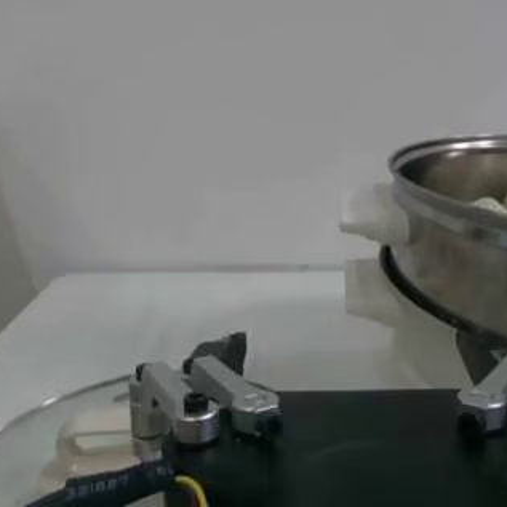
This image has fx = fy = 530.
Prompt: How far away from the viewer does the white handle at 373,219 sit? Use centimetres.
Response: Around 34.1 centimetres

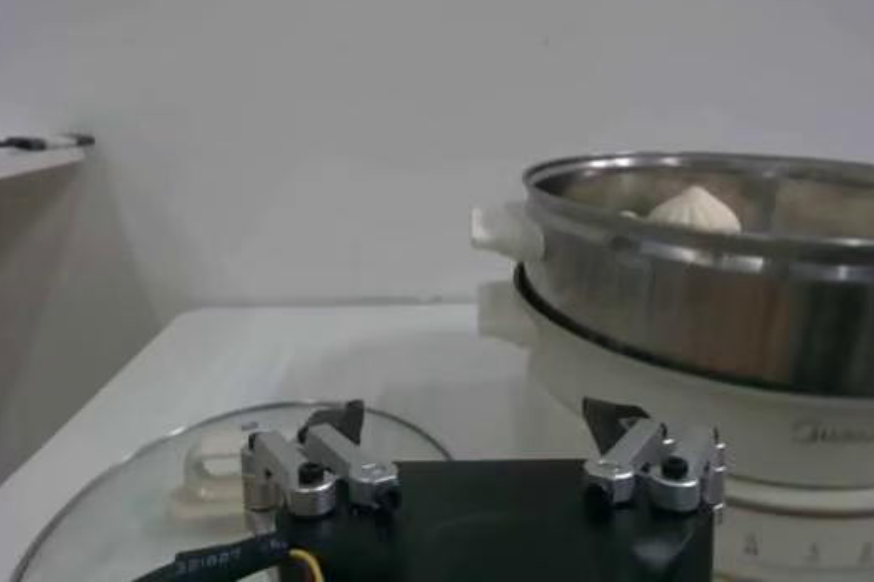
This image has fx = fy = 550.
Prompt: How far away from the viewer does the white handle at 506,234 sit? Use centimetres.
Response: Around 33.8 centimetres

